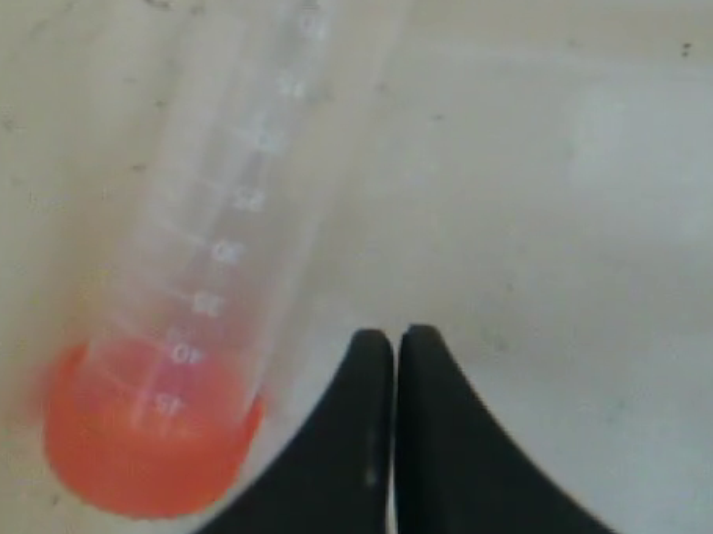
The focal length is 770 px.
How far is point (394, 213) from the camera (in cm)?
13.4
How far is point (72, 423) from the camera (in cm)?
12.0
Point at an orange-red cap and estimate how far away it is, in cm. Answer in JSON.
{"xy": [137, 448], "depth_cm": 11.7}
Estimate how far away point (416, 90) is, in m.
0.130
